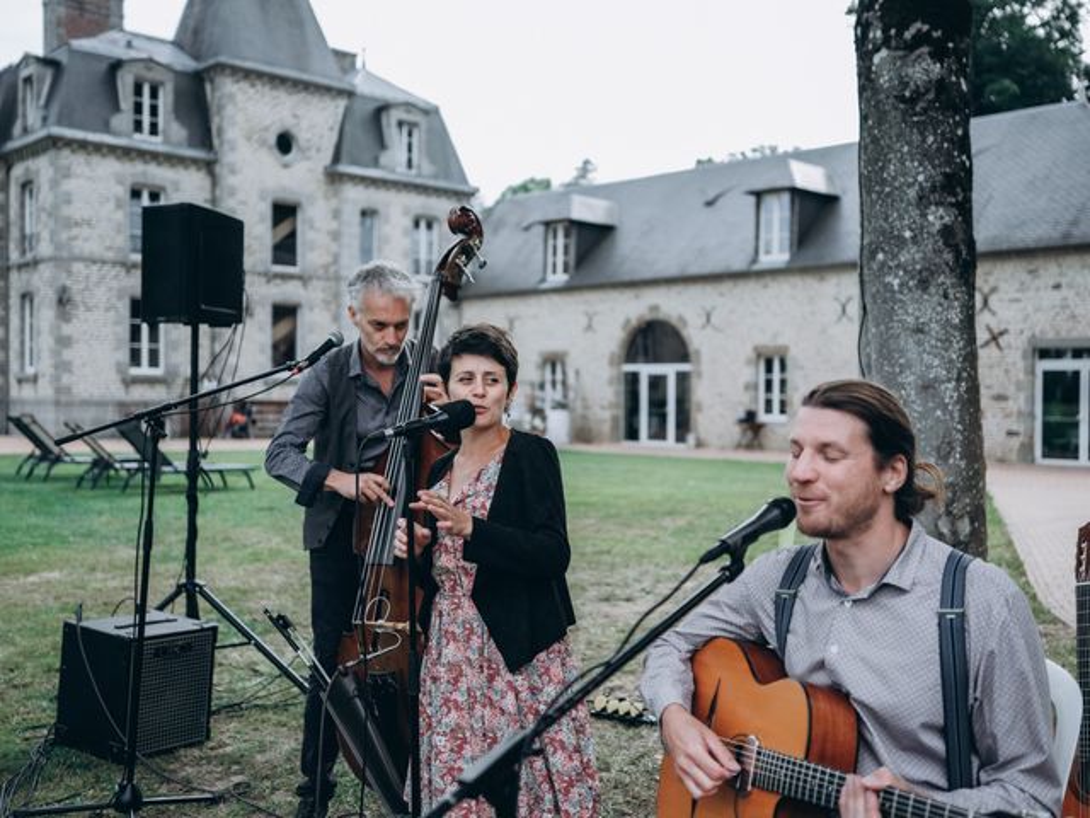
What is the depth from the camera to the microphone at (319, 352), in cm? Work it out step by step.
Edge pixels: (296, 368), (343, 334)
Real span across the line of sight ≈ 20.4 cm
Span in the image = √((343 − 296)² + (368 − 334)²) = 58 px
Focal length ≈ 1090 px
Depth = focal length × real span / span in the image = 1090 × 20.4 / 58 = 383.4 cm
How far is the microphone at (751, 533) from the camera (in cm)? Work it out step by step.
Edge pixels: (700, 564), (791, 499)
Real span across the line of sight ≈ 23.6 cm
Span in the image = √((791 − 700)² + (564 − 499)²) = 112 px
Depth = focal length × real span / span in the image = 1090 × 23.6 / 112 = 229.7 cm
